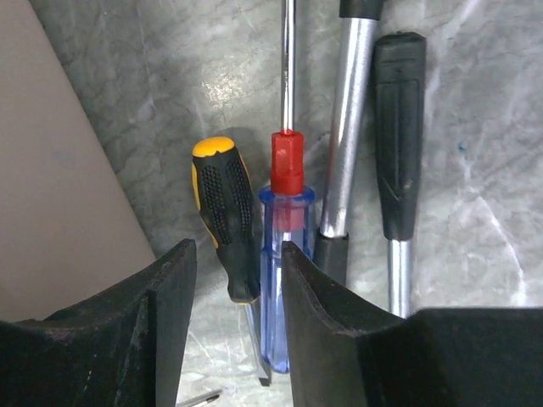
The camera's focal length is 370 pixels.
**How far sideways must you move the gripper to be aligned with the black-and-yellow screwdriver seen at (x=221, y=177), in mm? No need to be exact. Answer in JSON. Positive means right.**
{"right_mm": -7}

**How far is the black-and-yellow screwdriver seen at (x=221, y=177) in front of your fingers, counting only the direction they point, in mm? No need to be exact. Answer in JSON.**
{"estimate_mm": 23}

